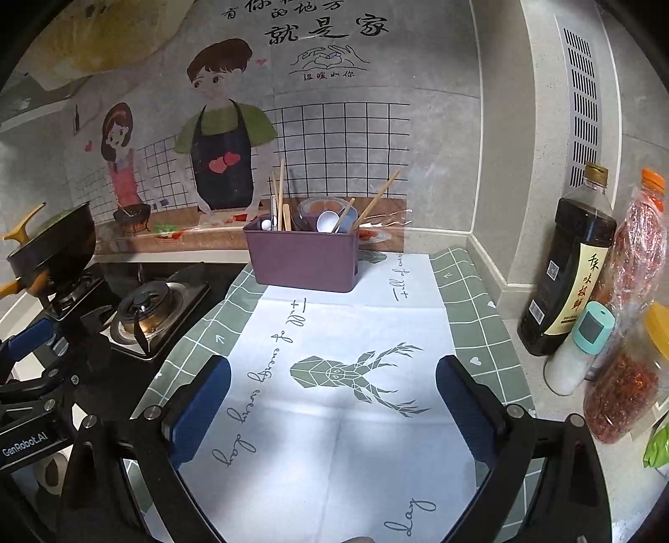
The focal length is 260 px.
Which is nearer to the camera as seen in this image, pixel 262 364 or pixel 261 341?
pixel 262 364

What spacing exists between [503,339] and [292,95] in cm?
54.3

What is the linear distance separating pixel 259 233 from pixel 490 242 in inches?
15.70

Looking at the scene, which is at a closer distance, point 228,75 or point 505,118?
point 505,118

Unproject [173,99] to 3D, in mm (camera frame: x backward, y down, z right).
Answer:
(-400, -433, -375)

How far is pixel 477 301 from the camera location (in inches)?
14.04

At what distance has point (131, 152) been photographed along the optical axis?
481 mm

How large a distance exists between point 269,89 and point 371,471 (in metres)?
0.60

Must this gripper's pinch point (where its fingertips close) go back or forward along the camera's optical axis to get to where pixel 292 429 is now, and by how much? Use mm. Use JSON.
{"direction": "forward", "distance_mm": 97}

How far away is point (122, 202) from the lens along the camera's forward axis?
57.4cm

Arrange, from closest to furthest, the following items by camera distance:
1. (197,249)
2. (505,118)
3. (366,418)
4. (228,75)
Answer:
(366,418)
(505,118)
(228,75)
(197,249)

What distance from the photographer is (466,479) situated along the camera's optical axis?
0.16 m

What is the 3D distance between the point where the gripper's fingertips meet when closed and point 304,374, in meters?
0.18

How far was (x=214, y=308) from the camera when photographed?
37.8 centimetres

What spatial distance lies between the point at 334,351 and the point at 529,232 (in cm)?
31.6

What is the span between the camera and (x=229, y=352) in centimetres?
32.4

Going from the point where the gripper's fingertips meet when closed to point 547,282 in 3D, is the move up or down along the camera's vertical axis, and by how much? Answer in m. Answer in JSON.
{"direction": "up", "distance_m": 0.038}

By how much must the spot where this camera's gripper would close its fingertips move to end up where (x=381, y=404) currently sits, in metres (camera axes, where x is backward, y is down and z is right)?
(-0.118, 0.091, 0.050)

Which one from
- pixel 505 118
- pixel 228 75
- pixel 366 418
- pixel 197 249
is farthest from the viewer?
pixel 197 249

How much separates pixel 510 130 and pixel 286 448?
1.646ft

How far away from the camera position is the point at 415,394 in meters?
0.26

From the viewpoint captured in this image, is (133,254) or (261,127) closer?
(261,127)

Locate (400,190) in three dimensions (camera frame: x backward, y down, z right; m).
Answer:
(-0.469, -0.183, 0.131)

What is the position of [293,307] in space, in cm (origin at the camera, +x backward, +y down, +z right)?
(-39.7, 3.7, -6.2)

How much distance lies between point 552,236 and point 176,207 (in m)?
0.80

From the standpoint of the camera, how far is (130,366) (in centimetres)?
28.0

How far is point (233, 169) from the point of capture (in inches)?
19.35
